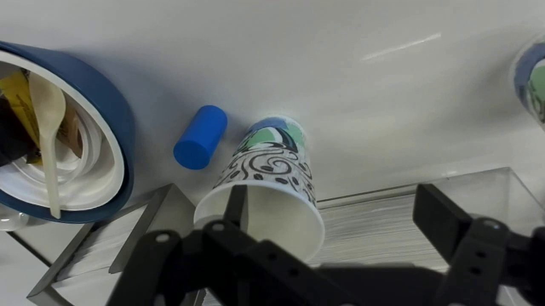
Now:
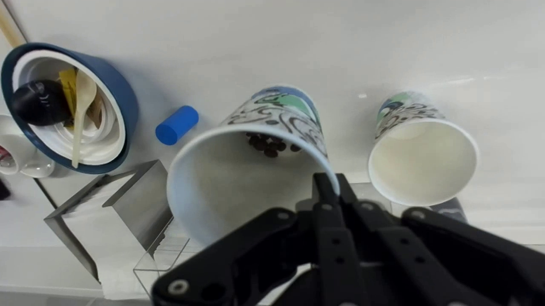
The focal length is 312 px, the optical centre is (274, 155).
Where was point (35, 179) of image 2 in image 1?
[9, 233]
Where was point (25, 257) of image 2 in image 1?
out of view
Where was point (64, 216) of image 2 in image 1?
[55, 286]
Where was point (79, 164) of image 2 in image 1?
[62, 212]
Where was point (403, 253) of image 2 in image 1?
on the gripper
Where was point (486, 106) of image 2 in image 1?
out of view
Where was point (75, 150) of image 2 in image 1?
[52, 193]
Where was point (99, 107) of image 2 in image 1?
[76, 126]
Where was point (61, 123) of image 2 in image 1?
[23, 158]
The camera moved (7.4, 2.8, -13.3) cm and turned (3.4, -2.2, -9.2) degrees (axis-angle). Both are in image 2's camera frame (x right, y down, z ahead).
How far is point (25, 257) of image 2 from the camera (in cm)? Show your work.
In image 1: out of view, so can't triangulate
Depth by eye: about 68.1 cm
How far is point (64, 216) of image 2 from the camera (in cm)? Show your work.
In image 1: (55, 286)
Lens distortion: small
Corrected for the turn = (55, 286) rotated by (-3.4, 2.2, 9.2) degrees = (48, 268)
Parallax in y = 268 - 216 = 52 px
Pixels from centre = 268 - 155 = 113 px
Depth = (focal length * move down - pixels from centre * move ahead) / parallax = (312 * 2.8 - 113 * (-13.3)) / 52 = (873.6 - (-1502.9)) / 52 = 2376.5 / 52 = 45.7 cm
